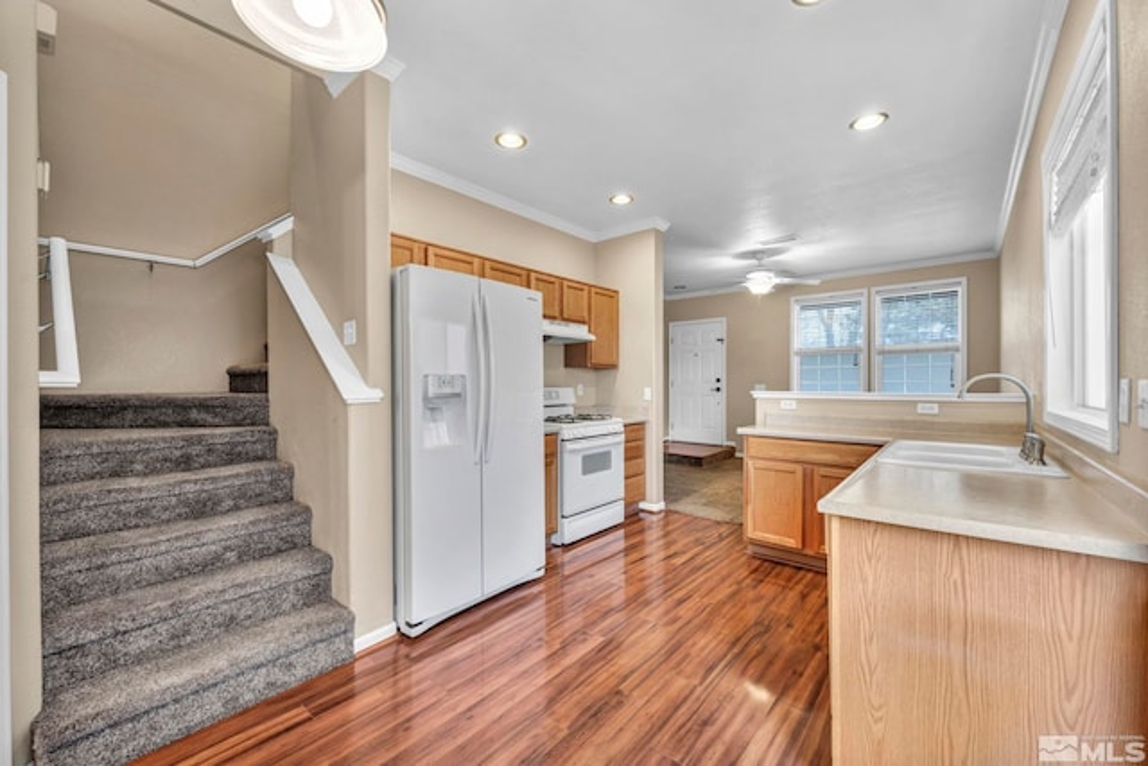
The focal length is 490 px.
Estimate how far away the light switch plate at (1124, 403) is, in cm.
122.0
